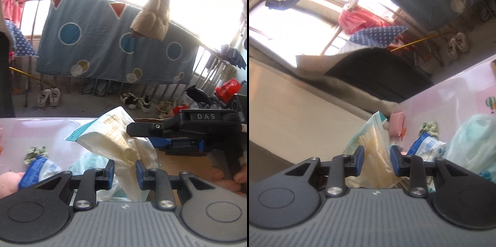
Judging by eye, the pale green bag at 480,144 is eighteen centimetres from the camera.
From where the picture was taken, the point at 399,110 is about sixty-nine centimetres away.
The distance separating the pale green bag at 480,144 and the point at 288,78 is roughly sixty-seven centimetres.
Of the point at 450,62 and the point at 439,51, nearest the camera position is the point at 450,62.
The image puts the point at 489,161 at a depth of sixteen centimetres.
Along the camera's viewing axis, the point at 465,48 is eighty-five centimetres out.
